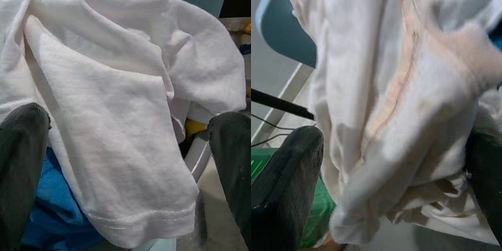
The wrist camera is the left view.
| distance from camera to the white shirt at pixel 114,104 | 0.129 m. |
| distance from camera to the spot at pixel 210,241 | 0.746 m. |
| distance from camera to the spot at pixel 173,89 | 0.156 m. |
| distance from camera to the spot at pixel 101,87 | 0.129 m. |
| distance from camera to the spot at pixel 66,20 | 0.128 m. |
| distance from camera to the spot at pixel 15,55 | 0.124 m. |
